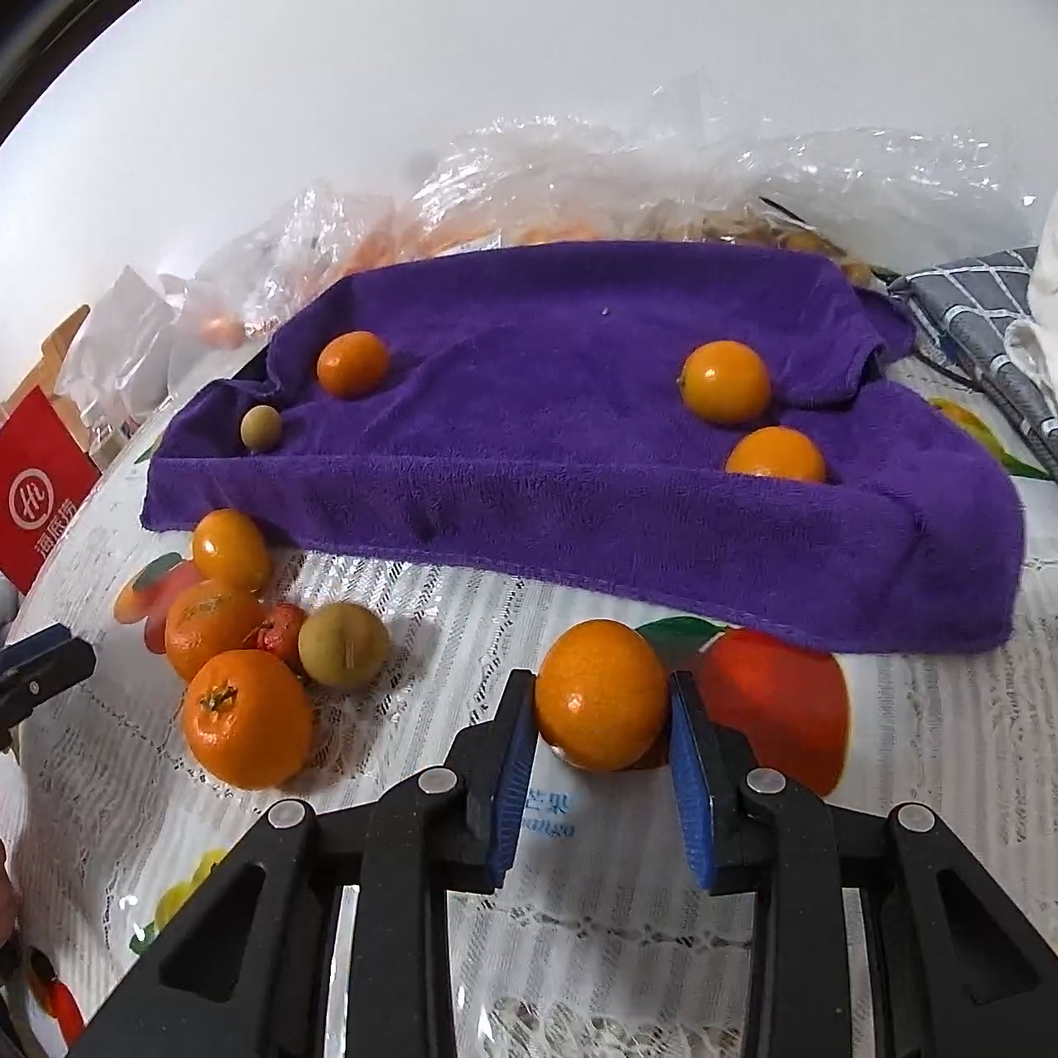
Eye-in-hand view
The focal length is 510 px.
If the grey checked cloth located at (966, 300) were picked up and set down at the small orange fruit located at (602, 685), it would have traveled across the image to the left.
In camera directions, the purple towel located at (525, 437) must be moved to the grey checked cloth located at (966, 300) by 231 mm right, 94 mm up and 1 mm forward.
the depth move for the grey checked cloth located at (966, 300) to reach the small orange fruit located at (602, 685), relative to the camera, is closer
